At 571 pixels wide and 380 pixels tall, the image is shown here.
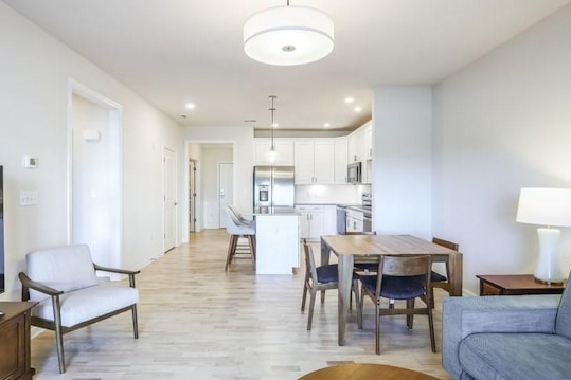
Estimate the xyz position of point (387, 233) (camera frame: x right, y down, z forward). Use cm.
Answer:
(142, 62, 478)

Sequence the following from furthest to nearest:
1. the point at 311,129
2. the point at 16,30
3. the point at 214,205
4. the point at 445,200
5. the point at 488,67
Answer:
the point at 214,205 > the point at 311,129 > the point at 445,200 > the point at 488,67 > the point at 16,30

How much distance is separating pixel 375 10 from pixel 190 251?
5271 mm

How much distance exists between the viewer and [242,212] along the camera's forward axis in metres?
7.37

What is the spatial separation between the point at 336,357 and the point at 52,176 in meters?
2.93

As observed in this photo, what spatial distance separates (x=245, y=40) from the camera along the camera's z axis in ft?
6.57

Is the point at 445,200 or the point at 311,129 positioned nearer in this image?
the point at 445,200

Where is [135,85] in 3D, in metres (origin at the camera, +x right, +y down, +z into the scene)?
(-2.06, -1.42, 4.50)

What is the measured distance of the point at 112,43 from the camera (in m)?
3.21

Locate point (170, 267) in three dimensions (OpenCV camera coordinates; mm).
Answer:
(-1831, 1225, 5140)

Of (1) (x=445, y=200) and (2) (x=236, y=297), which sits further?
(1) (x=445, y=200)

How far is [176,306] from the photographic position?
3.45 m

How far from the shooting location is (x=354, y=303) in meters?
3.70

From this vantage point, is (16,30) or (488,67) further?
(488,67)

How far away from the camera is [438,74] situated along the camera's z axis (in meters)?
4.32

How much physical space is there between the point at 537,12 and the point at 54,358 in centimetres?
460

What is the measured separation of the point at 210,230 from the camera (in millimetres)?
9707

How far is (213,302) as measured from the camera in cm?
360

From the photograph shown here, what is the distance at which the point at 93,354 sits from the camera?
241 centimetres

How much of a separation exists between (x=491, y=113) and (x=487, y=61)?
55cm

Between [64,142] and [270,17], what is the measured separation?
2.51 metres

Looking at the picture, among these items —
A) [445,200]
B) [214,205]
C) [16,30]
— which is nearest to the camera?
[16,30]

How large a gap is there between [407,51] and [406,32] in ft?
1.53
